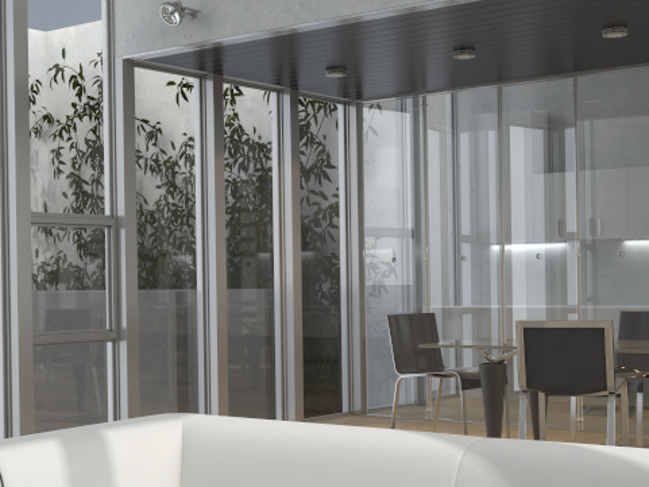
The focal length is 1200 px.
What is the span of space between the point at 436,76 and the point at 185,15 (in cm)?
231

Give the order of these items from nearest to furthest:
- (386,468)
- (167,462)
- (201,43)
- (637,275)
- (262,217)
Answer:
1. (386,468)
2. (167,462)
3. (201,43)
4. (637,275)
5. (262,217)

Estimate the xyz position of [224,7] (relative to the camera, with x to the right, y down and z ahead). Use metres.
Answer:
(-0.63, -1.48, 7.55)

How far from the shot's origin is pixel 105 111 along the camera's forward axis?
8.11 meters

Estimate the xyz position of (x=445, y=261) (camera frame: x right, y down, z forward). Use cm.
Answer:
(99, 14, 974)

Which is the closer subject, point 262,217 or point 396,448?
point 396,448

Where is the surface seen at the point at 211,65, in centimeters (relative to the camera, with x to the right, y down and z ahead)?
(-80, -125, 847)

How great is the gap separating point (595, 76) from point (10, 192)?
4.38 m

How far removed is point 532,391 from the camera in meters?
8.08

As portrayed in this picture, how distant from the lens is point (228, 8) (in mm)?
7530

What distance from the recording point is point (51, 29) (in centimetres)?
775

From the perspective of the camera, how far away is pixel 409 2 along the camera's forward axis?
673 centimetres

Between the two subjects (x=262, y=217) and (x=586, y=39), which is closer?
(x=586, y=39)

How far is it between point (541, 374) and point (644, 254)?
2.33 m

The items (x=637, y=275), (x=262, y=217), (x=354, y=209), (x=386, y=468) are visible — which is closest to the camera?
(x=386, y=468)

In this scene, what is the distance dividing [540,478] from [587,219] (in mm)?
6063

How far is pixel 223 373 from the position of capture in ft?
28.9

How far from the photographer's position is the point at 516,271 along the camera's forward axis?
30.8 ft

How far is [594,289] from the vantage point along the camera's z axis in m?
8.97

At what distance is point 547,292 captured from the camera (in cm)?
921

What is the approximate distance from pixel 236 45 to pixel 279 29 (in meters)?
0.57

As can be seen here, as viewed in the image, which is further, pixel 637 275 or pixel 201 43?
pixel 637 275

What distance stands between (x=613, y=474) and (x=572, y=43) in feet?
17.4
